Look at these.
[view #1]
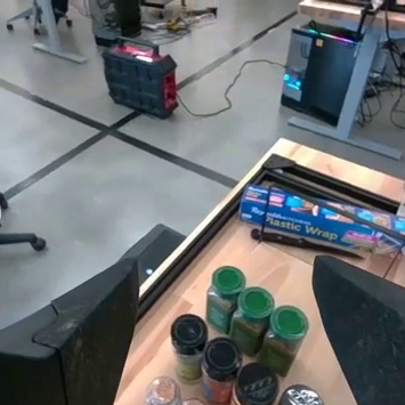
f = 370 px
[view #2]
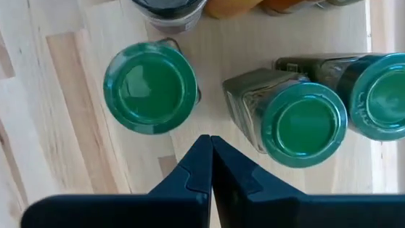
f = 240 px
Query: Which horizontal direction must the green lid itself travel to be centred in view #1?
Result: Left
